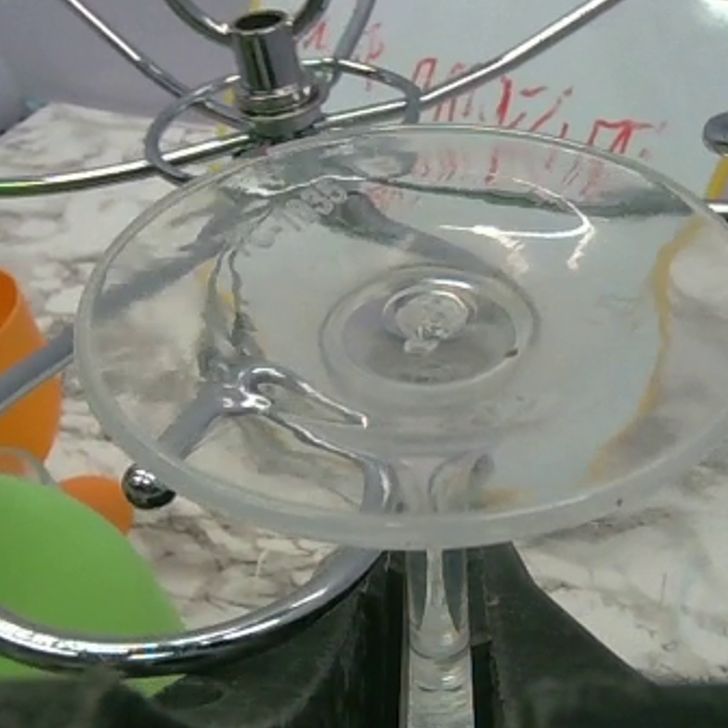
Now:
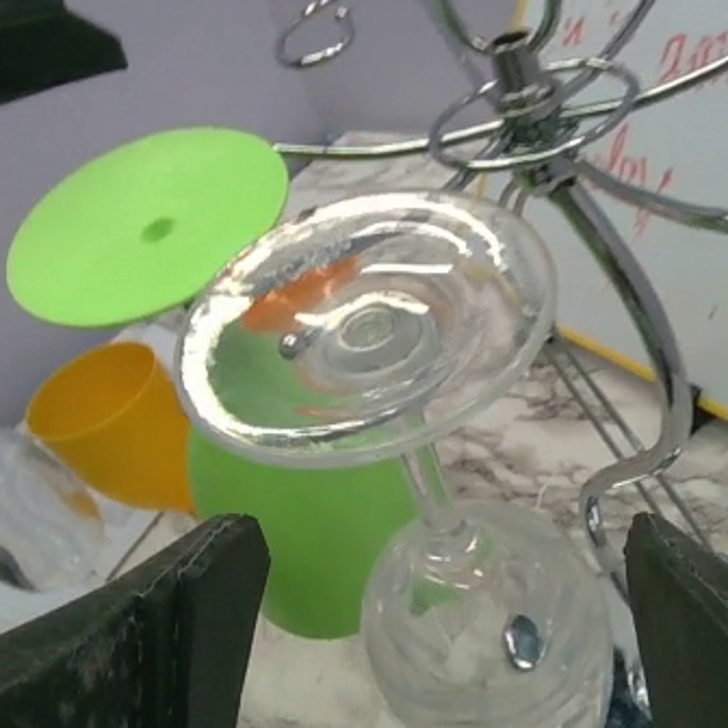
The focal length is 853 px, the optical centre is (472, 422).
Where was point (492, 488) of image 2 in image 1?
[205, 553]
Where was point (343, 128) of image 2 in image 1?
[46, 98]
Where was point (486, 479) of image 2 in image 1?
[197, 542]
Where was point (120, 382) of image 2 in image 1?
out of view
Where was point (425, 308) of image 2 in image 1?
moved
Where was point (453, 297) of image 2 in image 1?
moved
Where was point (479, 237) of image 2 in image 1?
moved
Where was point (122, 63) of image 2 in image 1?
out of view
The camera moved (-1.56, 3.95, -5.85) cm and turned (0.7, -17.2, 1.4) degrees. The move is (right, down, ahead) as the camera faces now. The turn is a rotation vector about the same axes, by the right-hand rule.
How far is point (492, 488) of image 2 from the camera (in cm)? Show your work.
Same point in image 1: (205, 553)
Lens distortion: small
With the camera's turn undone = (205, 553) rotated by (-0.7, 17.2, -1.4) degrees = (472, 561)
Shift in y = 561 - 488 = 73 px
Pixels from centre = 561 - 422 = 139 px
Depth = (focal length · move down - pixels from centre · move ahead) / shift = (853 · 3.95 - 139 · (-5.85)) / 73 = (3369.35 - (-813.15)) / 73 = 4182.5 / 73 = 57.3 cm
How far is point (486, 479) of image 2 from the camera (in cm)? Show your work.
Same point in image 1: (197, 542)
Lens distortion: small
With the camera's turn undone = (197, 542) rotated by (-0.7, 17.2, -1.4) degrees = (465, 550)
Shift in y = 550 - 479 = 71 px
Pixels from centre = 550 - 422 = 128 px
Depth = (focal length · move down - pixels from centre · move ahead) / shift = (853 · 3.95 - 128 · (-5.85)) / 71 = (3369.35 - (-748.8)) / 71 = 4118.15 / 71 = 58.0 cm
